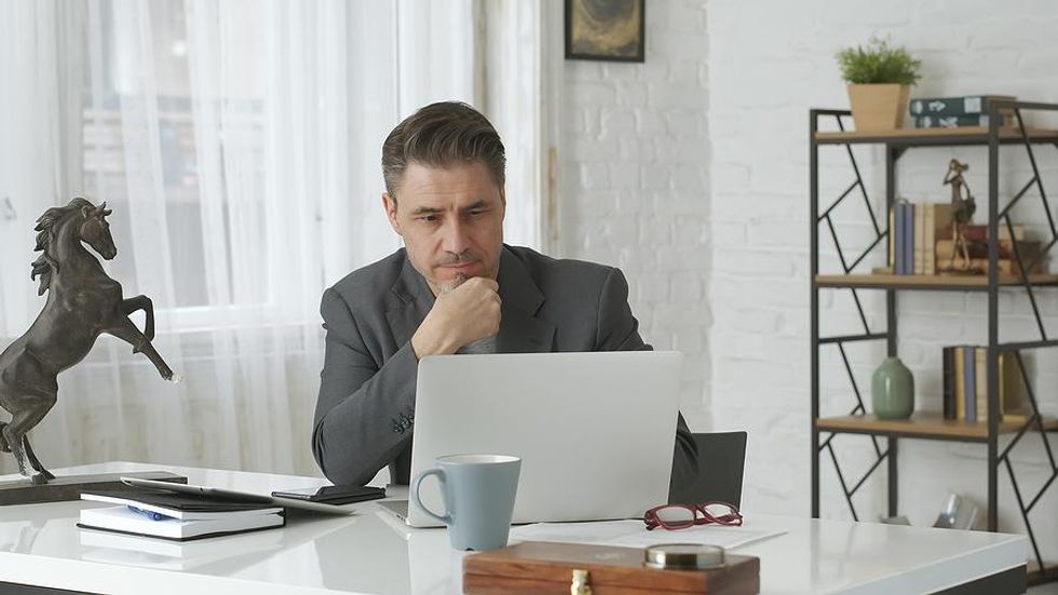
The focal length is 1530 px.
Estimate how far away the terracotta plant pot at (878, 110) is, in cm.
418.8
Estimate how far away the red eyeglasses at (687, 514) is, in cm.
179.5
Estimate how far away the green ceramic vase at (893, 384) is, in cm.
421.1
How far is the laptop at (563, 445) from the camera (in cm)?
181.6
